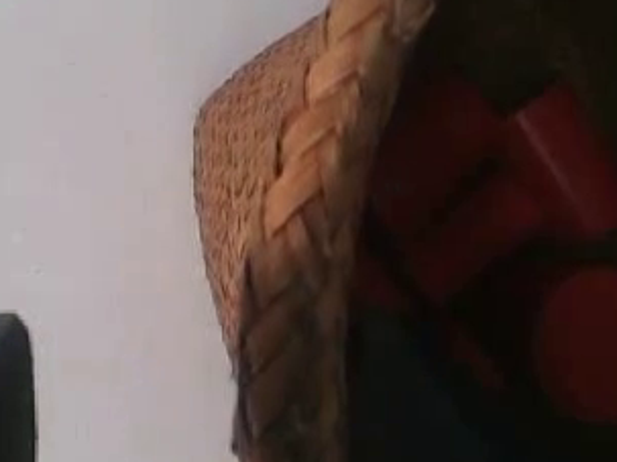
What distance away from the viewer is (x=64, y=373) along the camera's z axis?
0.354m

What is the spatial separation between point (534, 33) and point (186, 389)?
0.187 m

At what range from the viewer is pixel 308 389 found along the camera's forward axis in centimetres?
13.4

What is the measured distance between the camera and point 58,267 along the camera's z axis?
1.157 ft

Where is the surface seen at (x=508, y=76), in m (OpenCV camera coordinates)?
(0.075, -0.059, 0.390)

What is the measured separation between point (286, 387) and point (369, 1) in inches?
2.05

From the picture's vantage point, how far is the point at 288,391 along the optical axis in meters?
0.133

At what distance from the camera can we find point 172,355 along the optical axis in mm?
367

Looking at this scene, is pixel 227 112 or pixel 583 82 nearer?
pixel 227 112

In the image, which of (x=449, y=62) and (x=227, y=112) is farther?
(x=449, y=62)

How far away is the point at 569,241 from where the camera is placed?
0.375 meters

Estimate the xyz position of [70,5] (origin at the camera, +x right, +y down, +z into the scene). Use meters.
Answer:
(-0.087, -0.082, 0.354)

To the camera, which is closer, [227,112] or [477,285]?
[227,112]

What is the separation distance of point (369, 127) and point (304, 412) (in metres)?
0.038

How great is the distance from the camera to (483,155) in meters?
0.361

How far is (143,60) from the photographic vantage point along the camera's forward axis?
0.364 metres

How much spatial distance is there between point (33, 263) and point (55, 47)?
0.257ft

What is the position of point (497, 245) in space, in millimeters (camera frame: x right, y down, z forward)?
(65, 4, 364)

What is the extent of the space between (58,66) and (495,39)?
16.6cm

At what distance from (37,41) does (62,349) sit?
0.110 metres

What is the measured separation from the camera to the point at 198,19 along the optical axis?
0.371 metres
